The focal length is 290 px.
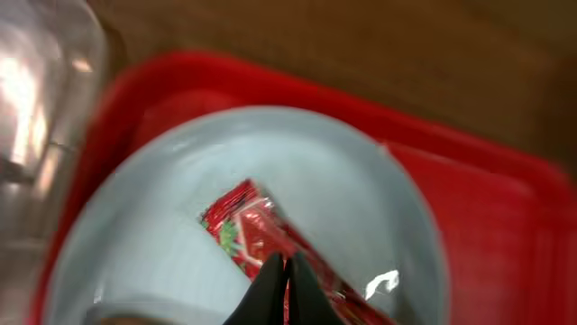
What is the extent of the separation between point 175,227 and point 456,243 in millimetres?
169

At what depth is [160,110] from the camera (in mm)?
151

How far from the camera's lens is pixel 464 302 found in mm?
183

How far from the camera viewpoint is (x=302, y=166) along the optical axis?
0.16 metres

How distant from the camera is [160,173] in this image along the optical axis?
0.452ft

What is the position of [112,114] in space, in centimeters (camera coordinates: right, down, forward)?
(-8.2, -2.3, 13.5)

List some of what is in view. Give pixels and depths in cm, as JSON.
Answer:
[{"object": "red-and-white wrapper", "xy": [248, 225], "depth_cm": 14.6}]

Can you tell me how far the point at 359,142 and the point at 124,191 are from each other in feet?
0.38

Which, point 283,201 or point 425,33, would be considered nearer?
point 283,201

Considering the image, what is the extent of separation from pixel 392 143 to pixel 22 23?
0.641 ft

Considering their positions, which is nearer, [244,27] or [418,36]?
[244,27]

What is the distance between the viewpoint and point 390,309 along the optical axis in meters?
0.16

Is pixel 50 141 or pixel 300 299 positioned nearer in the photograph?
pixel 300 299

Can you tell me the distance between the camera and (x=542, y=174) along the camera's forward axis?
0.632ft

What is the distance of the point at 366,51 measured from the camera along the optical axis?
0.604 ft

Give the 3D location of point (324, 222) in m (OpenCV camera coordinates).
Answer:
(0.019, 0.032, 0.161)

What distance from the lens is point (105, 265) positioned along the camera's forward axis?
13.0 centimetres

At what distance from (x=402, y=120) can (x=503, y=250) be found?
0.12m
